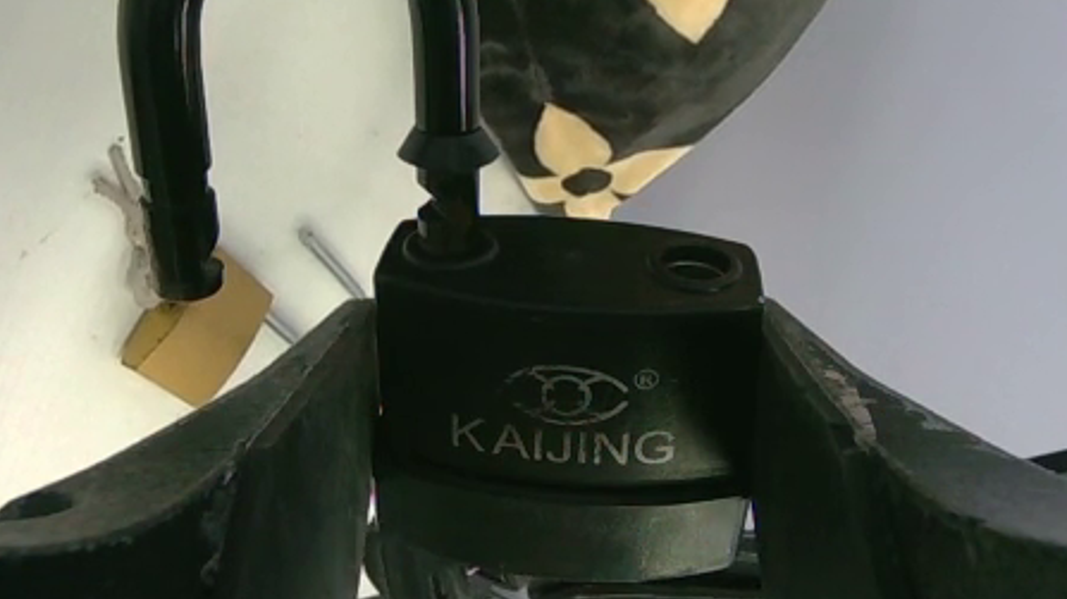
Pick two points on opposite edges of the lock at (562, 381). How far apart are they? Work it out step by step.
Physical size ≈ 5.1 cm
Edges: (549, 575), (574, 221)
Size in pixels = √((574 − 549)² + (575 − 221)²) = 355 px
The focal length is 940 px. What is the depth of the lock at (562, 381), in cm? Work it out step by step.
Depth = focal length × physical size ÷ size in pixels = 940 × 5.1 ÷ 355 = 13.5 cm
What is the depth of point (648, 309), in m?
0.122
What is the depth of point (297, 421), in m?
0.097
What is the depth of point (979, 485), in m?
0.078
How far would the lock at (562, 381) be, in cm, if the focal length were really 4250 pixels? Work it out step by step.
Depth = focal length × physical size ÷ size in pixels = 4250 × 5.1 ÷ 355 = 61.1 cm
